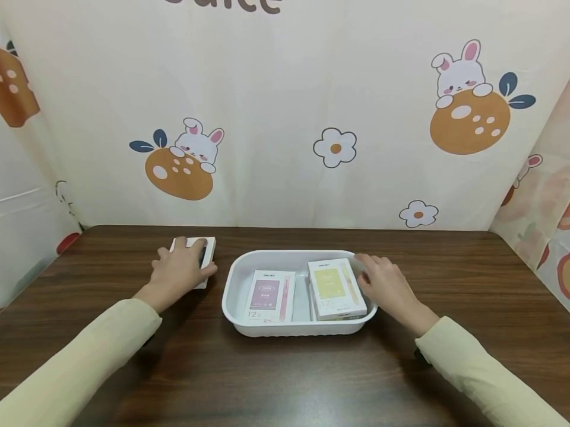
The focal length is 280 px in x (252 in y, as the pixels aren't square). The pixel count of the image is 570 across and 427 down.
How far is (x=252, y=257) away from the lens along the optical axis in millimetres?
519

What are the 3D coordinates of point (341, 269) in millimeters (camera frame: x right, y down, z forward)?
(103, 113, 490)

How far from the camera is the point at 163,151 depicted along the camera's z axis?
1.813ft

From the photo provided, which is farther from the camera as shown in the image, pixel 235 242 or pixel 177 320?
pixel 235 242

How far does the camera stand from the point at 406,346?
42.7 cm

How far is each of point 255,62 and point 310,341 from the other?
50.7cm

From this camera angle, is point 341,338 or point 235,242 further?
point 235,242

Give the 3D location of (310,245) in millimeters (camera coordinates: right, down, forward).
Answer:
(58, 80, 624)

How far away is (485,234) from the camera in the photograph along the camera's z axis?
661 millimetres

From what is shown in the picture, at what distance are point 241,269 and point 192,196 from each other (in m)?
0.224

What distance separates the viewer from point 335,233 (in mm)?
682

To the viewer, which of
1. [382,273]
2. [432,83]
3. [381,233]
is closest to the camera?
[382,273]

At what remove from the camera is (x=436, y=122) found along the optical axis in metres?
0.495

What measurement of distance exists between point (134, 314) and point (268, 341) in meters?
0.197

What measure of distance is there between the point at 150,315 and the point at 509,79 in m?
0.665

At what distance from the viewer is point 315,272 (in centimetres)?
49.0

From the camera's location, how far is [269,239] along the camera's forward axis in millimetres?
647

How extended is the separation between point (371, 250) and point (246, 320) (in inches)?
12.80

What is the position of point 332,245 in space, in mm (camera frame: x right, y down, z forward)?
(110, 81, 629)

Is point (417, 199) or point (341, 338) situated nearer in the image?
point (341, 338)

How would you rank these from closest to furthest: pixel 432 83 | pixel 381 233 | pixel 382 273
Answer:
pixel 382 273, pixel 432 83, pixel 381 233

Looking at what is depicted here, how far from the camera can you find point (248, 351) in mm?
429

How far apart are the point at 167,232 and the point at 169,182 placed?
15.7 centimetres
